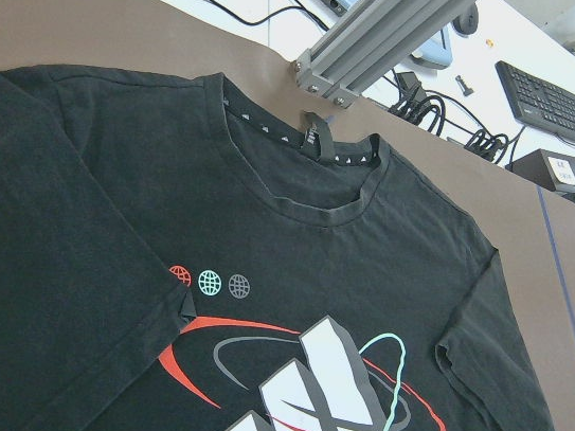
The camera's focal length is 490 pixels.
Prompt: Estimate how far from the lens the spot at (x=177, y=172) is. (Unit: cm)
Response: approx. 35.7 cm

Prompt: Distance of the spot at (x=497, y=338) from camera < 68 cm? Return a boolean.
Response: true

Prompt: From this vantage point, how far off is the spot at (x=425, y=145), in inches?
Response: approx. 22.7 in

